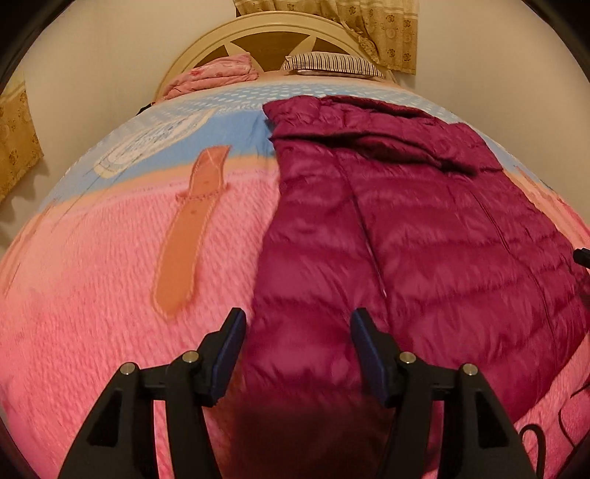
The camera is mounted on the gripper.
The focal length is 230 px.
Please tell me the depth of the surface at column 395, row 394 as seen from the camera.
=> It's about 5.9 centimeters away.
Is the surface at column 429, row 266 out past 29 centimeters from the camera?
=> no
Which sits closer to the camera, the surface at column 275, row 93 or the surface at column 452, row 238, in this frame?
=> That would be the surface at column 452, row 238.
